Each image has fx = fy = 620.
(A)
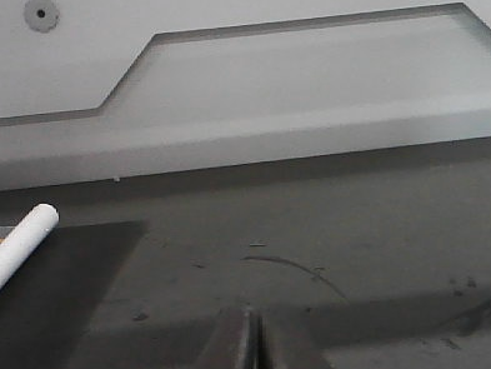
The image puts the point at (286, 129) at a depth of 104.8 centimeters.
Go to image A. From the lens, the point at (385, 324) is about 52.3 centimeters away.
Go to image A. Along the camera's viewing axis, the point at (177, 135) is 104.1 centimeters out.
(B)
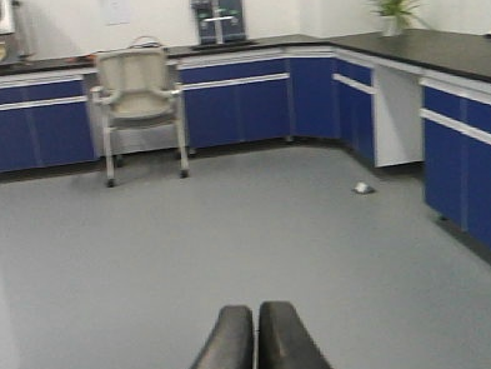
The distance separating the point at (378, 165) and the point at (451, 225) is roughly 72.9 centimeters.
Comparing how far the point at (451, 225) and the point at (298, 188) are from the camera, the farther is the point at (298, 188).
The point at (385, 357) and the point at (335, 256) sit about 75.2 centimeters from each other.
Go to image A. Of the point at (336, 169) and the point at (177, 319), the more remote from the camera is the point at (336, 169).
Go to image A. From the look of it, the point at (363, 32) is 100.3 centimeters from the camera.
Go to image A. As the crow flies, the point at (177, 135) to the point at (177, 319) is 52.1 centimeters.
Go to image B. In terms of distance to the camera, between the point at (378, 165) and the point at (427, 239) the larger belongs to the point at (378, 165).
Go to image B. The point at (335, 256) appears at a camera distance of 250.0 centimeters.
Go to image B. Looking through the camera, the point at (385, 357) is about 177.8 centimeters away.
